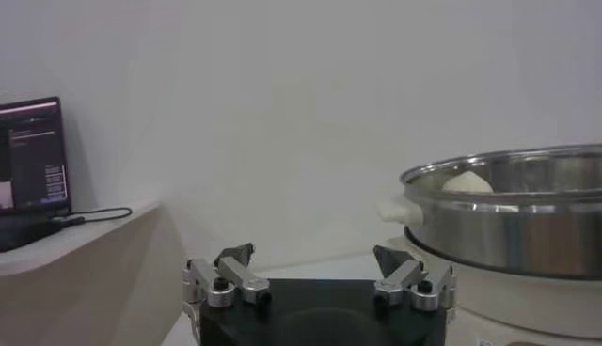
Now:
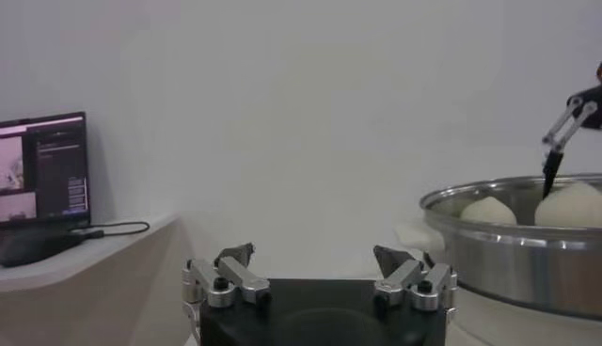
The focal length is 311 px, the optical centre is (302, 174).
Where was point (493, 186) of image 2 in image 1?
[471, 161]
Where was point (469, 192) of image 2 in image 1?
[449, 168]
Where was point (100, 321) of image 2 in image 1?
[86, 310]
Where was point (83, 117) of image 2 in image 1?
[57, 103]
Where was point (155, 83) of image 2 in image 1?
[133, 66]
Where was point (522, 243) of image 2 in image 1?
[497, 210]
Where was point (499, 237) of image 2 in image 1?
[475, 205]
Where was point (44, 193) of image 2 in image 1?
[20, 181]
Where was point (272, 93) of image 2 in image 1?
[254, 75]
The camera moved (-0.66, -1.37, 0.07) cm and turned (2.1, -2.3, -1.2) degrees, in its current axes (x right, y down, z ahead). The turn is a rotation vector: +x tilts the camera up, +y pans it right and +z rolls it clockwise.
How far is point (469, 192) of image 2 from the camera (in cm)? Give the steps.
Match in image 1: (449, 168)
Lens distortion: small
Corrected for the turn = (449, 168) rotated by (-2.1, 2.3, 1.2) degrees = (465, 183)
Shift in y = 183 − 192 = -9 px, too small to triangulate
Estimated depth ≈ 45.7 cm
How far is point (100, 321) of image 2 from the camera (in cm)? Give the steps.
Match in image 1: (86, 310)
Lens distortion: small
Corrected for the turn = (86, 310) rotated by (-2.1, 2.3, 1.2) degrees = (98, 316)
Shift in y = 316 − 321 = -5 px, too small to triangulate
Estimated depth ≈ 75.5 cm
